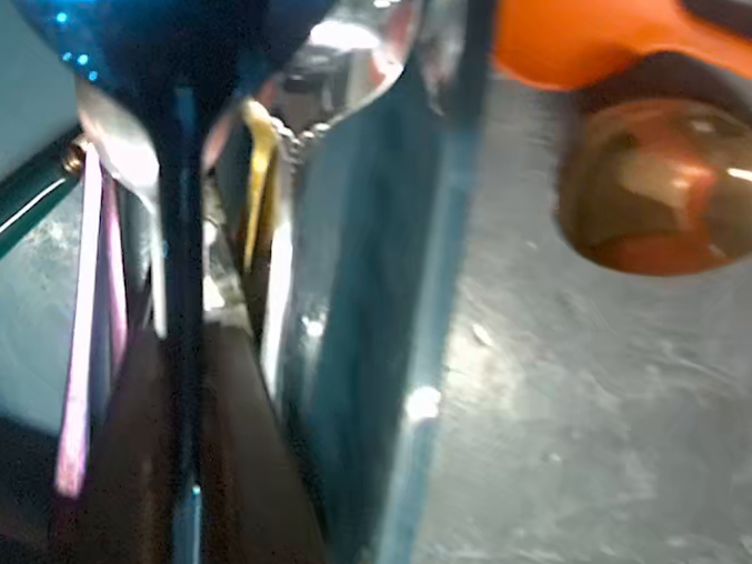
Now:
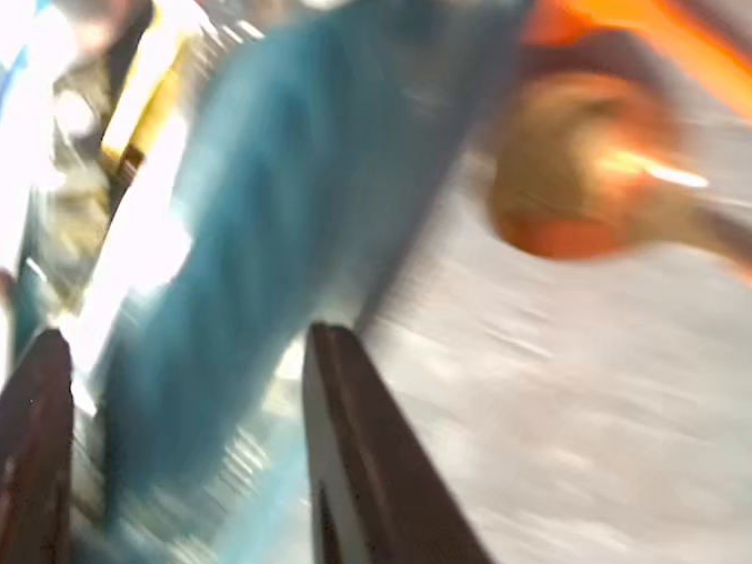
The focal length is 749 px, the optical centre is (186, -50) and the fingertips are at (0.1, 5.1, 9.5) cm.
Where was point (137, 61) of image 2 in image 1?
[251, 177]
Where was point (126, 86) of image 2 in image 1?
[246, 198]
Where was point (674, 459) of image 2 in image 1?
out of view
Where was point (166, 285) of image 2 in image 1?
[318, 352]
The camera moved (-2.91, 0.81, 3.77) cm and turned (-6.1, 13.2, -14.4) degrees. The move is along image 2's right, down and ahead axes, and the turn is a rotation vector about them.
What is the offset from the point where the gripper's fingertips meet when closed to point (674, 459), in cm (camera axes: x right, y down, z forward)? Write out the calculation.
In image 1: out of view, so can't triangulate
Estimated depth ≈ 17.4 cm
Right of the camera ≈ 11.4 cm
Down from the camera ≈ 11.1 cm
Offset = (right, down, depth) − fingertips = (11.4, 11.1, 17.4) − (0.1, 5.1, 9.5) = (11.3, 6.0, 7.9) cm
Between the fingers? no
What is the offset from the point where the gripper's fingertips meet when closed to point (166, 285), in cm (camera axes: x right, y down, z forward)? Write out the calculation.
In image 1: (318, 352)
Lens distortion: small
Corrected for the turn = (318, 352) rotated by (6.1, -13.2, 14.4) degrees = (54, 253)
Shift in x = 54 − 166 = -112 px
Pixels from centre = 54 − 186 = -132 px
Depth = (focal length × move right − pixels from centre × move ahead) / shift = (749 × (-2.91) − (-132) × 3.77) / (-112) = (-2179.59 − (-497.64)) / (-112) = -1681.95 / (-112) = 15.0 cm
Right of the camera ≈ -0.4 cm
Down from the camera ≈ 6.3 cm
Offset = (right, down, depth) − fingertips = (-0.4, 6.3, 15.0) − (0.1, 5.1, 9.5) = (-0.5, 1.2, 5.5) cm
Between the fingers? no
